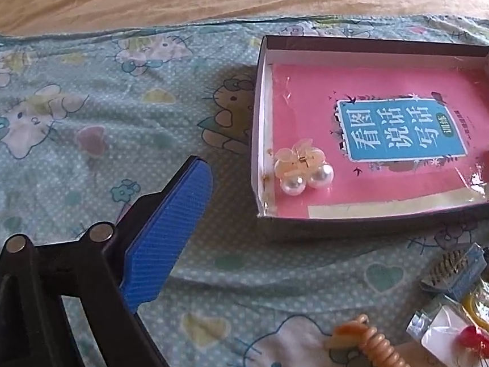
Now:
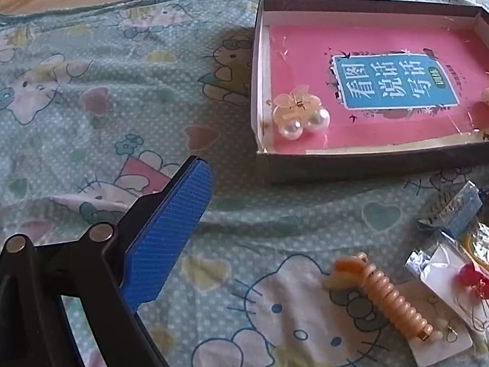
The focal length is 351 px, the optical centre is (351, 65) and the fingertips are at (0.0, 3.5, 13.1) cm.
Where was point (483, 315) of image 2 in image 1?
out of view
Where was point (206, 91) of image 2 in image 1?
[205, 137]
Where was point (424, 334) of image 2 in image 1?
out of view
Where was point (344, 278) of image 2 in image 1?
[345, 339]
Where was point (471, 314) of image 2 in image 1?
out of view
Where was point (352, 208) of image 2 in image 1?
[354, 270]
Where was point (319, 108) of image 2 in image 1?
[322, 164]
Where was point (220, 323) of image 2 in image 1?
out of view
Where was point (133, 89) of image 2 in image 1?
[129, 131]
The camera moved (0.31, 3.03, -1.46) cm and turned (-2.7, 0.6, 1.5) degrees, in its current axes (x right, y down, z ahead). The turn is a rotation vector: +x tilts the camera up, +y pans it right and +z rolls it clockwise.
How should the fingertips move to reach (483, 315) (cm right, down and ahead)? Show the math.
In image 1: out of view, so can't triangulate
Depth ~ 18.0 cm
Right of the camera ~ 9.0 cm
Down from the camera ~ 16.9 cm
Offset = (right, down, depth) - fingertips = (9.0, 16.9, 18.0) - (0.0, 3.5, 13.1) = (9.0, 13.4, 4.9) cm
Between the fingers? no
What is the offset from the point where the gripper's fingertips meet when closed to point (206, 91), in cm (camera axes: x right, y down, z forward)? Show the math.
In image 1: (205, 137)
Lens distortion: too large to triangulate
Depth ~ 30.9 cm
Right of the camera ~ -13.6 cm
Down from the camera ~ 2.4 cm
Offset = (right, down, depth) - fingertips = (-13.6, 2.4, 30.9) - (0.0, 3.5, 13.1) = (-13.6, -1.1, 17.8) cm
Between the fingers? no
